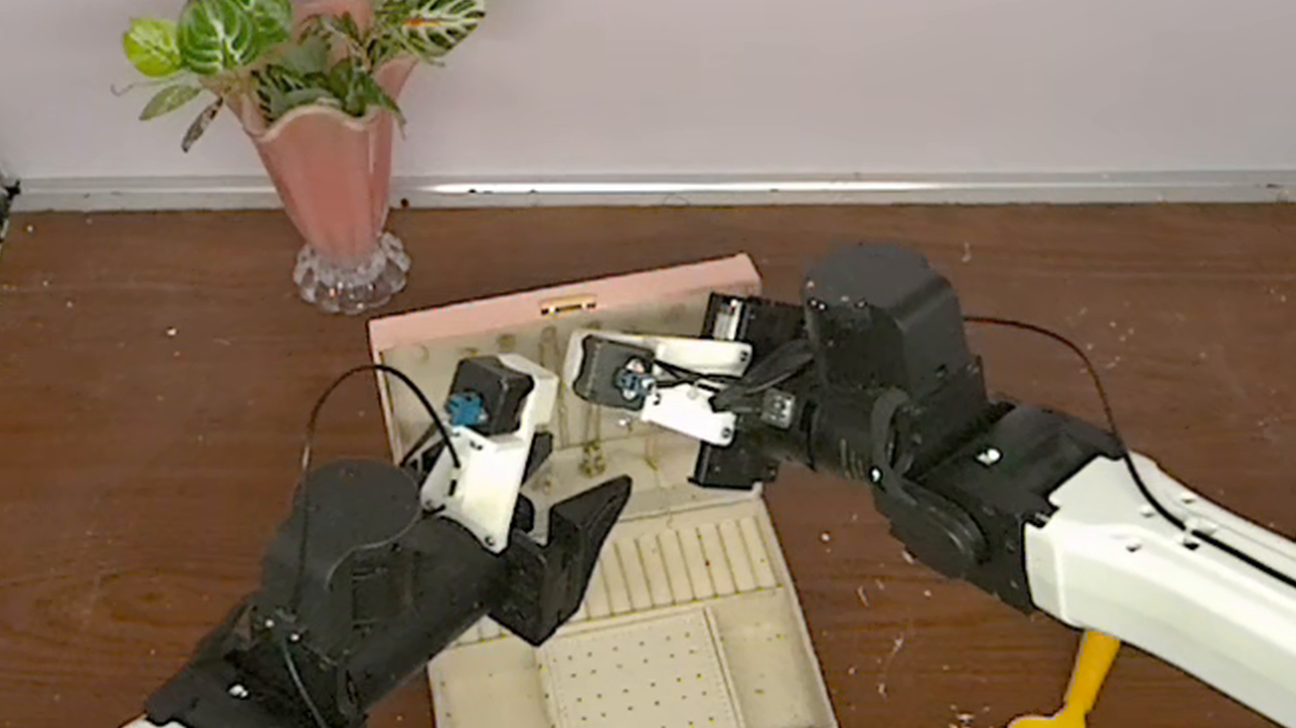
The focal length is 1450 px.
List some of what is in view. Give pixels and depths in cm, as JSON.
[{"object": "potted plant pink vase", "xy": [317, 81], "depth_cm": 103.4}]
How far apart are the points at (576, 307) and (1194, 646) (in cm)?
39.3
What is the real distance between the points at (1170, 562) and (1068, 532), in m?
0.04
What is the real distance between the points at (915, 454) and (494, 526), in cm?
20.9
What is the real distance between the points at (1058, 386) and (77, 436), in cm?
74.6
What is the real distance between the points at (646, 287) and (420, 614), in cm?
25.1
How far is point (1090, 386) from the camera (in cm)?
111.4
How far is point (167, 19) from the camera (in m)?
0.91
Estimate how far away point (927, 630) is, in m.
0.97
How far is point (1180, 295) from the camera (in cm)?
117.3
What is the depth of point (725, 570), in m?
0.93
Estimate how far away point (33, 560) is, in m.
1.02
